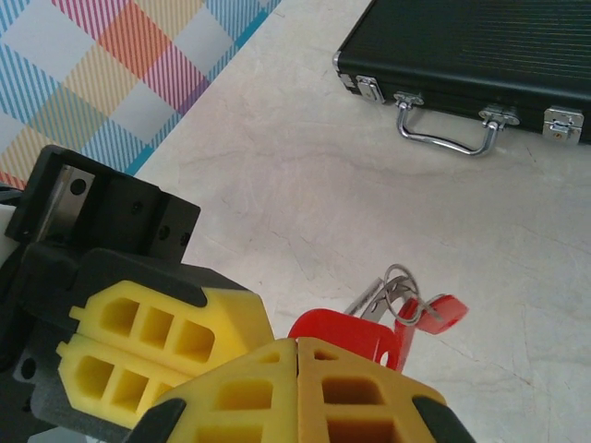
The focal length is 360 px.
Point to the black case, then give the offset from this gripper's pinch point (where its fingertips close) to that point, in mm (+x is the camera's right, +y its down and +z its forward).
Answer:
[480, 46], offset (171, -195, 234)

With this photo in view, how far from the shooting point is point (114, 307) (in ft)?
0.351

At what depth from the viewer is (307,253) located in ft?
1.342

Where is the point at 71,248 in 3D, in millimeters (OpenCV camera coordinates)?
(-75, 9, 124)

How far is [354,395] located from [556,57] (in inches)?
13.29

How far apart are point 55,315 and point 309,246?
316mm

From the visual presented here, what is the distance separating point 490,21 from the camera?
33.3cm

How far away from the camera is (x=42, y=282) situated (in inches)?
4.34

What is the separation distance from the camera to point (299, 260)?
1.345ft

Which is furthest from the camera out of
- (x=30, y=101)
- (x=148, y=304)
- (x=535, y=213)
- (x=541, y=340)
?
(x=30, y=101)

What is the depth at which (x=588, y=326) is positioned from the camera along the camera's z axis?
0.263m

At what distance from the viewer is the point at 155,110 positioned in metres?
0.681

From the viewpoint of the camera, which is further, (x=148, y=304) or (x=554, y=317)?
(x=554, y=317)

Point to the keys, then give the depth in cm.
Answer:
[346,332], 10.0 cm

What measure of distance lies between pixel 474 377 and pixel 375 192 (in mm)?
199

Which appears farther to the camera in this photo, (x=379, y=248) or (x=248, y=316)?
(x=379, y=248)

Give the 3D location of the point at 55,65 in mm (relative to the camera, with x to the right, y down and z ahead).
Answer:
(-364, -242, 555)

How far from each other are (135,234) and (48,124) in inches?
22.74

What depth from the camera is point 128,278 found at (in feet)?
0.349
